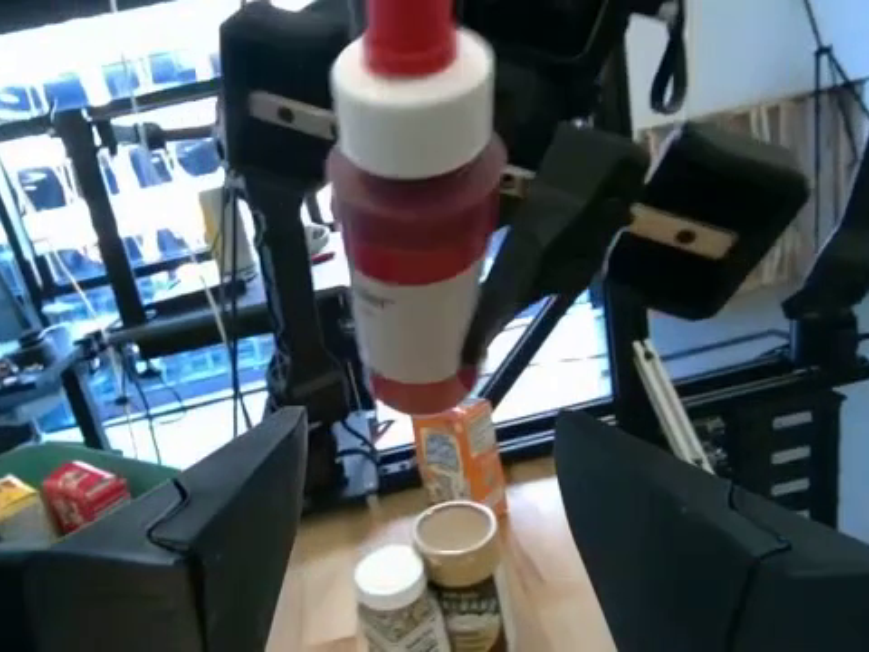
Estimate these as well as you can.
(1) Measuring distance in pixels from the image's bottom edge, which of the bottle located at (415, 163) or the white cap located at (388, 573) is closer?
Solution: the white cap
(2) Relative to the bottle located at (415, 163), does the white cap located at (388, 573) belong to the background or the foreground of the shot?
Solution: the background
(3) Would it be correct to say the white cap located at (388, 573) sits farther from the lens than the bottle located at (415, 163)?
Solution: yes
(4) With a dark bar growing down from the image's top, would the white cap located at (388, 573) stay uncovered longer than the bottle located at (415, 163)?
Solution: yes
